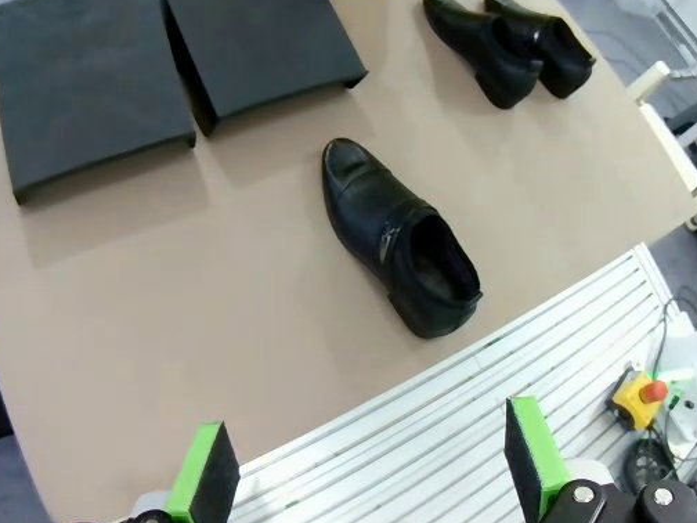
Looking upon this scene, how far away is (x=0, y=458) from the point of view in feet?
3.53

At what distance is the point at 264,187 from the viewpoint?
0.59 meters

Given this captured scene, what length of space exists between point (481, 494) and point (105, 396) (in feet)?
1.74

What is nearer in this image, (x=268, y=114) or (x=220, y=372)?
(x=220, y=372)

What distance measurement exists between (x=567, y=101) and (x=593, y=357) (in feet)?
1.55

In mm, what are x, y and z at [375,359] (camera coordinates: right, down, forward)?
(30, 109, 554)

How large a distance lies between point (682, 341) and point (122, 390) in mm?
927

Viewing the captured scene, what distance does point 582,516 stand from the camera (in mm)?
76

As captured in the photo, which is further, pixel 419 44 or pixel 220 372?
pixel 419 44

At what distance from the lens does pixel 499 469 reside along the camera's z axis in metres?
0.69

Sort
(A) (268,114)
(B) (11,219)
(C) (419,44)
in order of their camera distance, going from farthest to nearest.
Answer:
(C) (419,44) > (A) (268,114) > (B) (11,219)

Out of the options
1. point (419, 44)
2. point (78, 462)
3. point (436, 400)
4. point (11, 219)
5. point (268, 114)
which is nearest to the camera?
point (78, 462)

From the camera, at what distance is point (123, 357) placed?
0.47m

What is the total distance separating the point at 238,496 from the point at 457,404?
0.34m

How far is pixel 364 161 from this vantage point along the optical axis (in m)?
0.60

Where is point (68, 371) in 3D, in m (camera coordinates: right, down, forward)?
(-0.288, 0.110, 0.452)

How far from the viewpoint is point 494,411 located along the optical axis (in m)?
0.72

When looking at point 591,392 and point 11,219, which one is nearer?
point 11,219

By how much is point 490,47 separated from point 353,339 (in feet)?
1.64

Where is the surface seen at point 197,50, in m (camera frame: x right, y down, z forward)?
(-0.180, -0.250, 0.542)

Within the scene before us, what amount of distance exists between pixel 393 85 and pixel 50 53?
1.572ft

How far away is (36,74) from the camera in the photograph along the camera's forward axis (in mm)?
463

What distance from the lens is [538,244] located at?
0.69 metres
